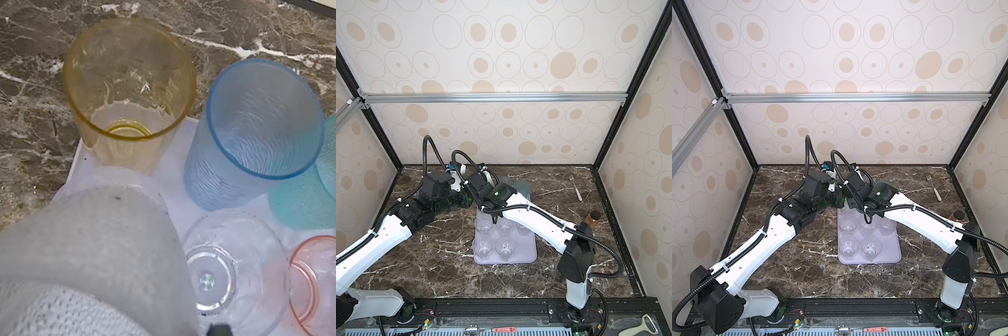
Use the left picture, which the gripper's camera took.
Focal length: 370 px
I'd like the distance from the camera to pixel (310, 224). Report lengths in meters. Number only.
0.322

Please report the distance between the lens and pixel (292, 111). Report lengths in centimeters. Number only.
26.1

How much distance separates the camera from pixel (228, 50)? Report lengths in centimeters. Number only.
42.3

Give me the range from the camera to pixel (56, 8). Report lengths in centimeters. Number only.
40.8

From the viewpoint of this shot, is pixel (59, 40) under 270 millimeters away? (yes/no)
no

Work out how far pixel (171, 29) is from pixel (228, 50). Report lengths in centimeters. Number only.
7.0

